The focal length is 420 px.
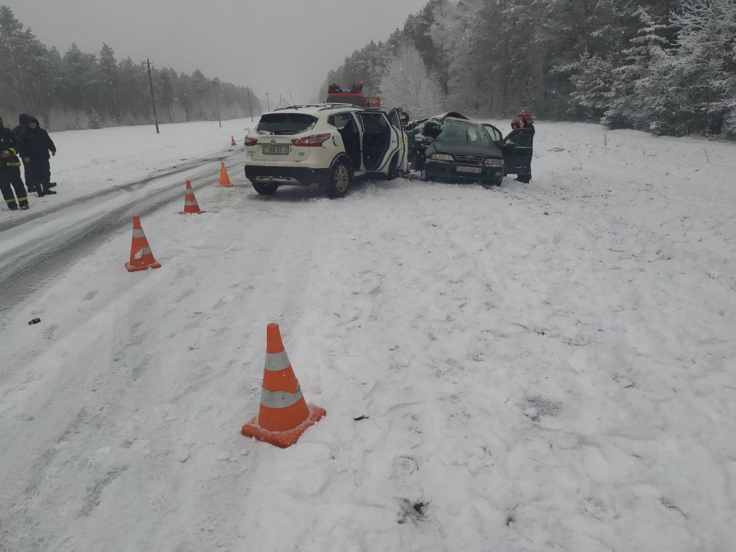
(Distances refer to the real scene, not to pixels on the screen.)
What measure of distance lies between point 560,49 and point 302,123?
113ft

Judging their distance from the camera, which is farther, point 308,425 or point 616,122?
point 616,122

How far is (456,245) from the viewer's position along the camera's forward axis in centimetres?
616

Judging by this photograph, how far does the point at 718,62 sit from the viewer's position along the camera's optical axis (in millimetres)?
16672

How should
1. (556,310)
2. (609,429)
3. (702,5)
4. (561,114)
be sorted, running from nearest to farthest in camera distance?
(609,429)
(556,310)
(702,5)
(561,114)

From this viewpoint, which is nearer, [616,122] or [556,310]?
[556,310]

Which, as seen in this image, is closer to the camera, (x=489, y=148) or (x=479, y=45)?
(x=489, y=148)

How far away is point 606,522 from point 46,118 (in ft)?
279

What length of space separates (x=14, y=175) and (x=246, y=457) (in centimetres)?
956

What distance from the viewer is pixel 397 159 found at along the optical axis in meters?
10.5

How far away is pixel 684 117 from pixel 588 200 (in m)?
14.0

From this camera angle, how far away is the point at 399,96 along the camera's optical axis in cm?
4969

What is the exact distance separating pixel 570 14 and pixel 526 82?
1063 centimetres

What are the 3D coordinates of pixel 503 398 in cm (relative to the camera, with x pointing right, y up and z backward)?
(99, -90, -308)

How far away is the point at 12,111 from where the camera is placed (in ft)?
212

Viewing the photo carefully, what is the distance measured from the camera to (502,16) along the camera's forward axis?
1684 inches

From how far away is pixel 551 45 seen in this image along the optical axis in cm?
3403

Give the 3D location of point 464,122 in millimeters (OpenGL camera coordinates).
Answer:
(2578, 4092, -11219)

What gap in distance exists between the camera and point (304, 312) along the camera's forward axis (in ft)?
14.2

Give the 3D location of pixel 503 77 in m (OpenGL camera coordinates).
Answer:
(14.19, 20.76, -44.19)

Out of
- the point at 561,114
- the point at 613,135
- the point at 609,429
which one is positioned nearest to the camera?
the point at 609,429

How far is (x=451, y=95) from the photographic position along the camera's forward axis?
52.1 meters

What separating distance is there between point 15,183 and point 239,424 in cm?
926
